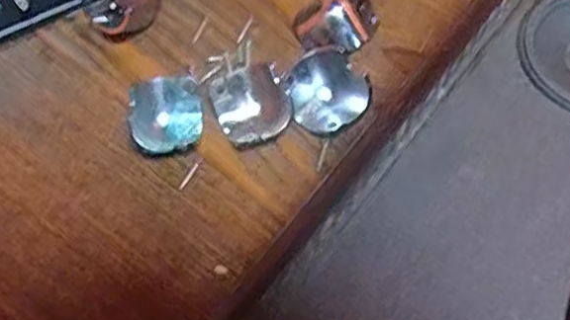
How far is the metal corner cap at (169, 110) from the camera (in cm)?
28.4
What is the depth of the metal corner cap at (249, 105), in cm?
28.4
